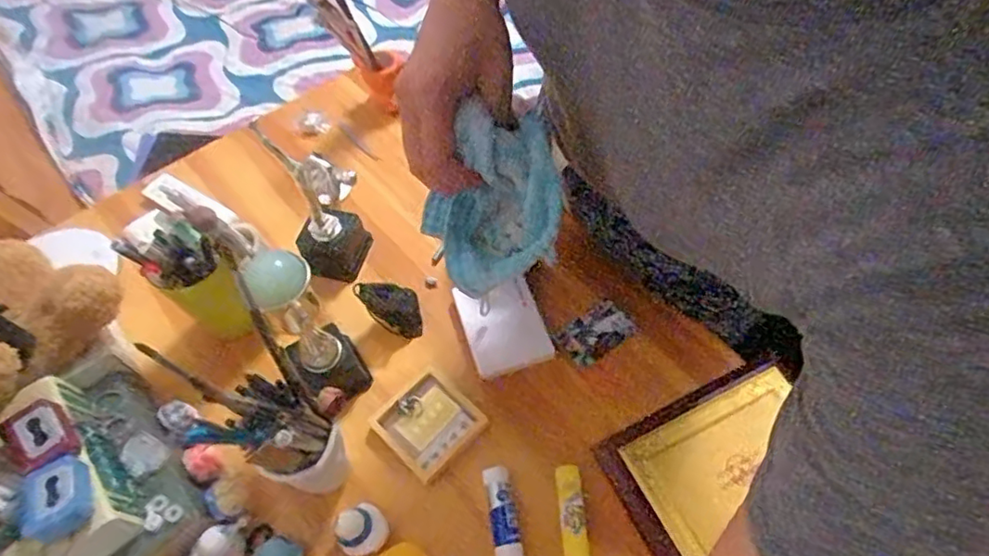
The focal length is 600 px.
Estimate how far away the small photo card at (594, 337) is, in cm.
68.2
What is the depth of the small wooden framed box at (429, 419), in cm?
62.0
